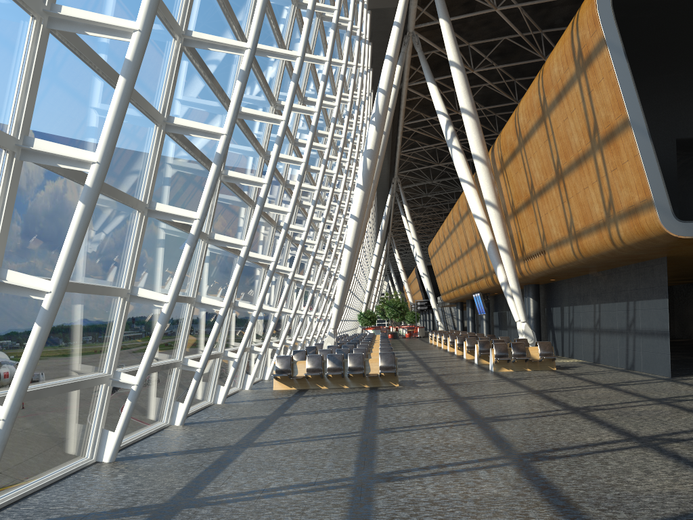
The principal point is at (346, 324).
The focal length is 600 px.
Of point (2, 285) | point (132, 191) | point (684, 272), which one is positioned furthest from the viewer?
point (684, 272)

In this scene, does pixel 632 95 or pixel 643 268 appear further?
pixel 643 268

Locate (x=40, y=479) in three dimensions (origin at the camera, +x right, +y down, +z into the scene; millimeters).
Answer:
(-3384, 1707, 6607)

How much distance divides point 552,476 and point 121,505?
4.35 m

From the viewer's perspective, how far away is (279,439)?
8.75 m

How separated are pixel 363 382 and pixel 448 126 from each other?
48.3 feet

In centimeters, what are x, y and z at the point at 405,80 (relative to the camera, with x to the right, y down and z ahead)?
(314, -1309, 3204)

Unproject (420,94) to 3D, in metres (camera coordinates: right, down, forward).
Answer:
(4.35, -13.52, 35.04)

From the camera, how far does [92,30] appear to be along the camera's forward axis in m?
4.92

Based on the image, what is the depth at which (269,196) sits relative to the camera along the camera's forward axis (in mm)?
14589

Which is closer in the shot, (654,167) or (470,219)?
(654,167)

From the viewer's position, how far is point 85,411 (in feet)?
24.0

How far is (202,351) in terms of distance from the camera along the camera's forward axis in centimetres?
1172

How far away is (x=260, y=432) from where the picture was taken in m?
9.36

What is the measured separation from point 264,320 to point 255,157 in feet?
19.2

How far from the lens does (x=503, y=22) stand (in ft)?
105

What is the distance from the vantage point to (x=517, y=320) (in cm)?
2372

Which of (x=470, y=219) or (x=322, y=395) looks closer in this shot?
(x=322, y=395)

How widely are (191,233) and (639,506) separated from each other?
5.79 m

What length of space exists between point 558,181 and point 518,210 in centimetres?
463

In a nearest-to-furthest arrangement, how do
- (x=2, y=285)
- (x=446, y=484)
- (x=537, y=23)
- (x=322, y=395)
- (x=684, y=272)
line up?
(x=2, y=285)
(x=446, y=484)
(x=322, y=395)
(x=684, y=272)
(x=537, y=23)

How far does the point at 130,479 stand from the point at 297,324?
17.2 metres

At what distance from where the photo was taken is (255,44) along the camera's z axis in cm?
754
